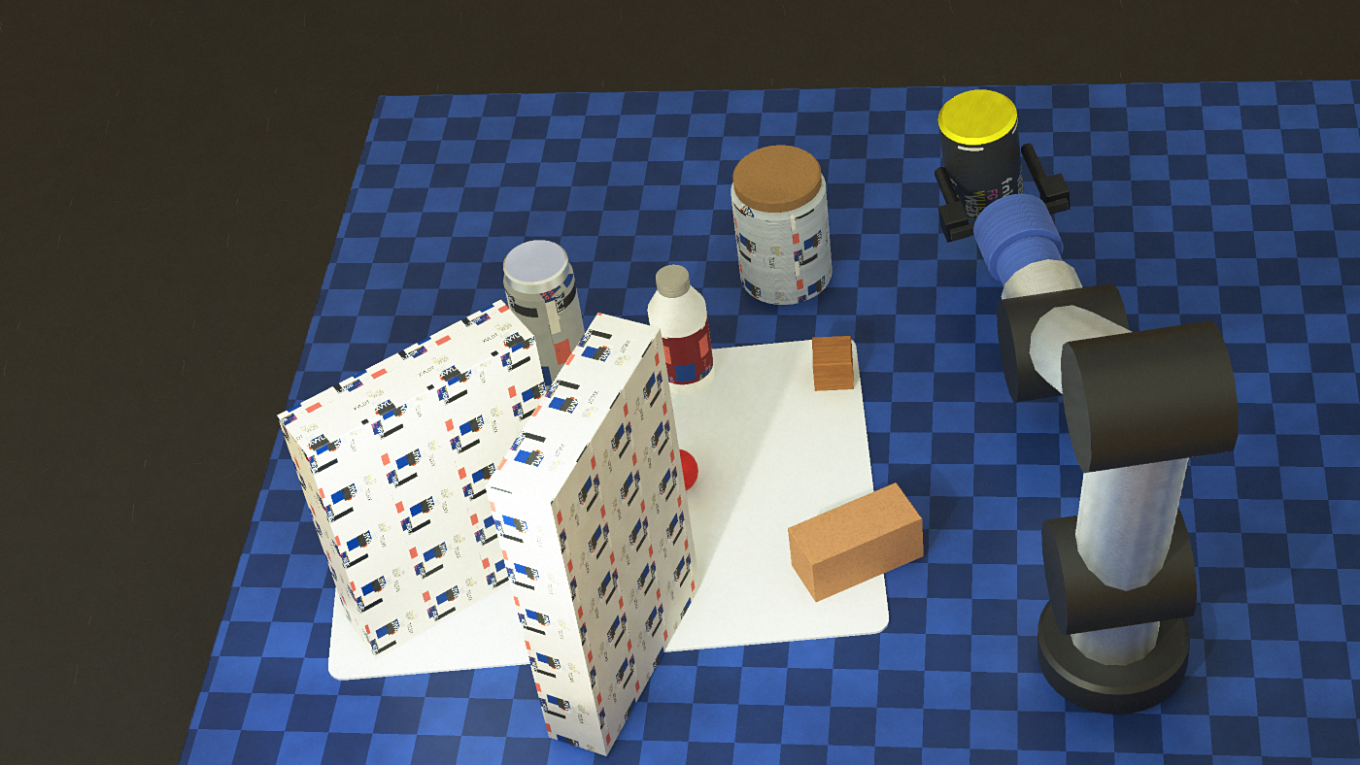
Q1. How far does the camera sit from the surface at (694, 315)? I need it in feet. Use a full sentence.
A1. The range from the camera to the surface at (694, 315) is 6.6 feet.

Q2. How far off is the can @ (981, 148) from whoever took this picture? I need it in feet. Use a full sentence.
A2. Looking through the camera, the can @ (981, 148) is about 6.8 feet away.

Q3. The surface at (722, 675) or the surface at (214, 605): which one is nearer the camera? Use a full sentence.
A3. Weighing the surface at (722, 675) against the surface at (214, 605) for camera distance, the nearer is the surface at (722, 675).

Q4. Judging from the image, how far is the can @ (981, 148) from the box @ (856, 542)? I need it in feet. Use a full sentence.
A4. The distance separating the can @ (981, 148) and the box @ (856, 542) is roughly 1.4 feet.

